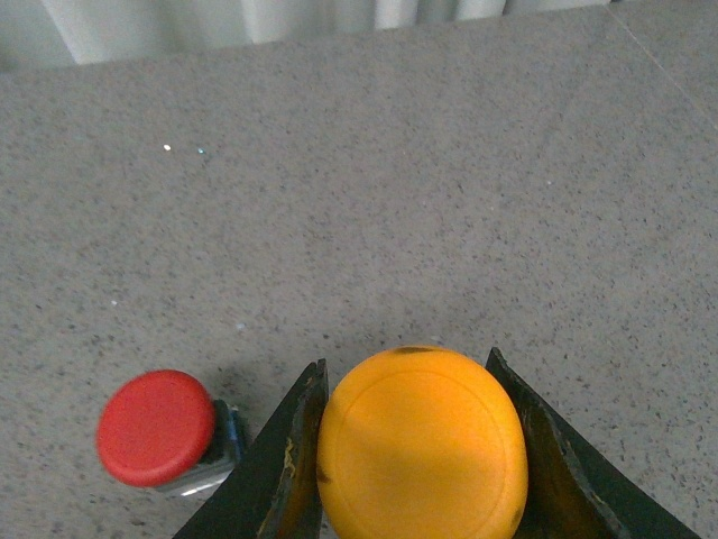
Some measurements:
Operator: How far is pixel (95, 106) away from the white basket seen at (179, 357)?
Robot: I can't spot any white basket.
Operator: Locate a round yellow cap and estimate the distance from the camera (cm).
Robot: (423, 441), 7.5 cm
